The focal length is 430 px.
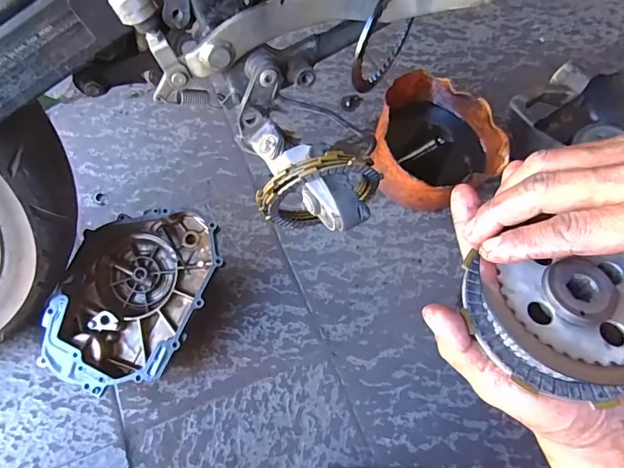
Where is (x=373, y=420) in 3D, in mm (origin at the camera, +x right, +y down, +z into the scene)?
(83, 253, 588)

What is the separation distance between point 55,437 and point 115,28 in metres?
0.540

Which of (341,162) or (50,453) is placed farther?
(50,453)

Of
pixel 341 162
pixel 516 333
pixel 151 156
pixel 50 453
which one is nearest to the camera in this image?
pixel 516 333

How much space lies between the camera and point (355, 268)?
26.36 inches

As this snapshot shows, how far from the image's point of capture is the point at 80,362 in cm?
54.5

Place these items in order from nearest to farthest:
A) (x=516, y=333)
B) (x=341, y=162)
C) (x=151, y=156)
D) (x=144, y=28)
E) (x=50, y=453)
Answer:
(x=516, y=333) → (x=144, y=28) → (x=341, y=162) → (x=50, y=453) → (x=151, y=156)

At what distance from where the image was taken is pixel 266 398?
0.597m

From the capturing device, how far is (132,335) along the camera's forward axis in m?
0.605

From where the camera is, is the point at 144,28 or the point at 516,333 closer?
the point at 516,333

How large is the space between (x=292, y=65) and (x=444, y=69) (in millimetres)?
522

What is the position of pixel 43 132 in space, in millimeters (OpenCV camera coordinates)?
(-289, -109, 452)

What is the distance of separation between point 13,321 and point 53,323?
0.048m

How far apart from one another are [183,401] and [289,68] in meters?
0.464

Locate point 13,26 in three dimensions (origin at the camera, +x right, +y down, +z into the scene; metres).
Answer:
(-0.208, -0.145, 0.292)

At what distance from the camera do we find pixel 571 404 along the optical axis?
24.6 cm

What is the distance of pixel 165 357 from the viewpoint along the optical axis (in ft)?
1.788

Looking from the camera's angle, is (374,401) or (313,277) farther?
(313,277)

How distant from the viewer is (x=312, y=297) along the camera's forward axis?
0.651 metres

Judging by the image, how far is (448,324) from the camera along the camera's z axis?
0.839 feet

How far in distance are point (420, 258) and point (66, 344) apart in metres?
0.514

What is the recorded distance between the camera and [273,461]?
1.861 ft

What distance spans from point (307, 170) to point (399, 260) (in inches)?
13.93
